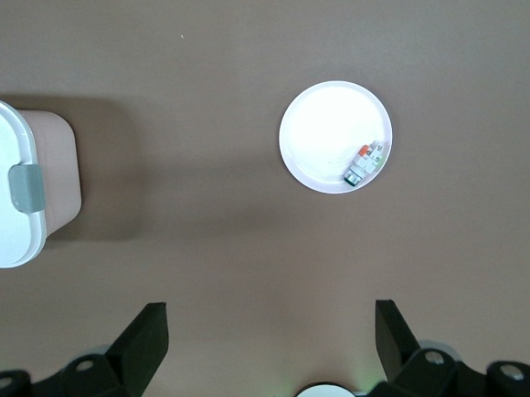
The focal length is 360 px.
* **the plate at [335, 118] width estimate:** 18.5 cm
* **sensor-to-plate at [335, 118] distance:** 58.3 cm
